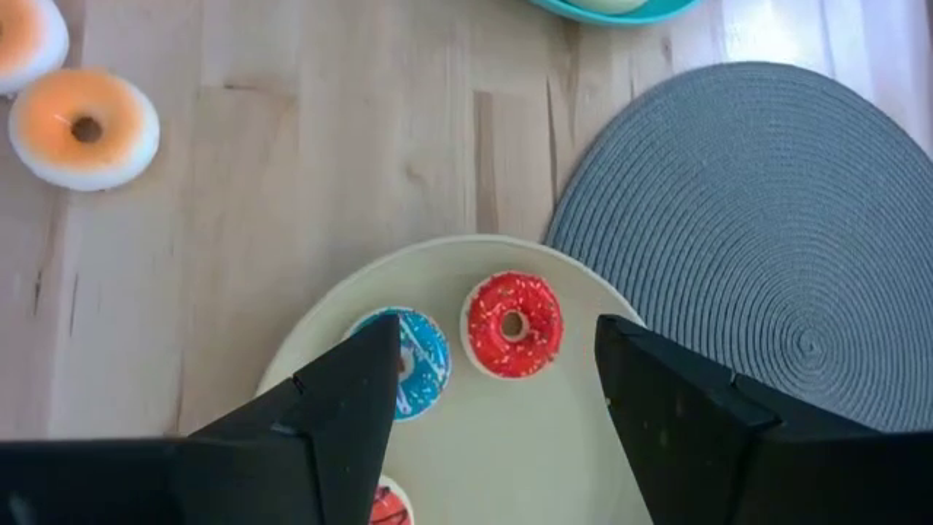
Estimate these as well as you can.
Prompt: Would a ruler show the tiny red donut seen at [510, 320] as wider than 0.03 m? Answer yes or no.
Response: yes

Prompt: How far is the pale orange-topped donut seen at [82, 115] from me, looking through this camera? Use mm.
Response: I'd estimate 187 mm.

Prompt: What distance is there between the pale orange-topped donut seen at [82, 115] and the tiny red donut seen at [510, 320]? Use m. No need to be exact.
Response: approx 0.20 m

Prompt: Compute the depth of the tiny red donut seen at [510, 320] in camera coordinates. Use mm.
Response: Around 228 mm.

